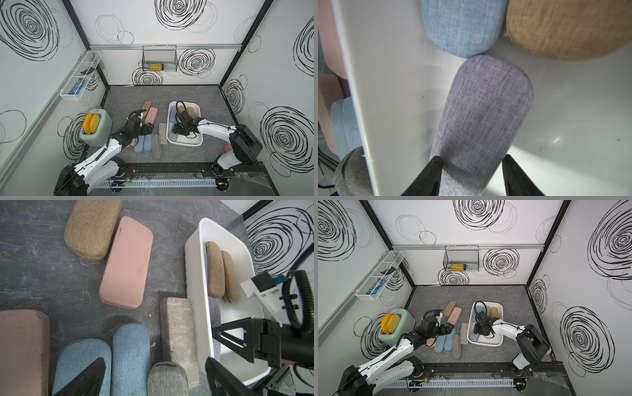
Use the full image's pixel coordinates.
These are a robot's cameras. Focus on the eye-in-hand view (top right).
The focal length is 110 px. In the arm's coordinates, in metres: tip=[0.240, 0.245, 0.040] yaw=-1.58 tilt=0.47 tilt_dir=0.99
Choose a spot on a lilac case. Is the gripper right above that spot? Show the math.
Lilac case: pixel (484, 110)
Going straight down, the gripper lands at: (472, 160)
Error right in the image ≈ 0.013 m
Error up in the image ≈ 0.047 m
Image right, in the arm's axes = (cos(yaw), sin(yaw)) = (cos(-1.58), sin(-1.58)) = (-0.009, -1.000)
Image up, in the arm's axes = (-sin(yaw), cos(yaw)) = (1.000, -0.009)
Move = error right × image right + error up × image up = 0.013 × (-0.009, -1.000) + 0.047 × (1.000, -0.009) = (0.047, -0.013) m
Goal = tip + move = (0.240, 0.245) + (0.047, -0.013) = (0.287, 0.232) m
Length of the move = √(0.047² + (-0.013)²) = 0.049 m
Lined up (within 0.02 m)? 0.049 ≥ 0.02, so no
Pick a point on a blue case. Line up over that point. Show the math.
Blue case: pixel (462, 26)
Going straight down, the gripper lands at: (472, 160)
Error right in the image ≈ -0.004 m
Error up in the image ≈ 0.096 m
Image right, in the arm's axes = (cos(yaw), sin(yaw)) = (cos(-1.58), sin(-1.58)) = (-0.009, -1.000)
Image up, in the arm's axes = (-sin(yaw), cos(yaw)) = (1.000, -0.009)
Move = error right × image right + error up × image up = -0.004 × (-0.009, -1.000) + 0.096 × (1.000, -0.009) = (0.096, 0.003) m
Goal = tip + move = (0.240, 0.245) + (0.096, 0.003) = (0.336, 0.248) m
Length of the move = √(0.096² + 0.003²) = 0.096 m
Lined up already (within 0.02 m)? 0.096 ≥ 0.02, so no
